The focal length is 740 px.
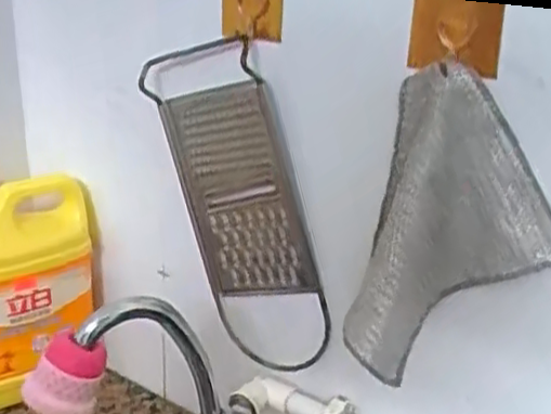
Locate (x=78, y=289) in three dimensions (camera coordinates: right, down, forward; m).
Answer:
(-0.184, 0.077, 0.686)

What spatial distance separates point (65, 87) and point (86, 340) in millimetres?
263

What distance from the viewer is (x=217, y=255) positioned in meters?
0.649

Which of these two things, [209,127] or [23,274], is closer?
[209,127]

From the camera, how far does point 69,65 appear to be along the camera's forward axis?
0.599 metres

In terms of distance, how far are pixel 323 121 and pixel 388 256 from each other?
0.479 ft

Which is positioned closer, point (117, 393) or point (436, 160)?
point (436, 160)

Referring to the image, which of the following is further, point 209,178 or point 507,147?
point 209,178

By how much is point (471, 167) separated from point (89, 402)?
0.301m

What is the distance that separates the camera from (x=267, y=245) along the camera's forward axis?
0.616 metres

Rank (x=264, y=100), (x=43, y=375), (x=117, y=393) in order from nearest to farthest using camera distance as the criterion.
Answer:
(x=43, y=375) < (x=264, y=100) < (x=117, y=393)

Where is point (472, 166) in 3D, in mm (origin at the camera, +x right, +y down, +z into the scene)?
(131, -27, 496)

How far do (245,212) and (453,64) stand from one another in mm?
219

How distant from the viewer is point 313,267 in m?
0.599

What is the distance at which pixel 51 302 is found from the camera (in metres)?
0.677

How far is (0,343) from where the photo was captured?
2.210 ft

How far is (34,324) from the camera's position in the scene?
26.57 inches

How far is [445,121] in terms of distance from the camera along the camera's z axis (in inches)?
19.10

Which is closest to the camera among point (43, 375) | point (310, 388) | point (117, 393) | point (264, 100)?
point (43, 375)

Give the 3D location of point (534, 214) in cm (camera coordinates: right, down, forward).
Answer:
(16.6, 0.5, 48.2)

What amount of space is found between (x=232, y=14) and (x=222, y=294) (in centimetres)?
24.1

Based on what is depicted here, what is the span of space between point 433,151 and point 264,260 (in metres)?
0.193

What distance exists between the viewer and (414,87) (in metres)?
0.490
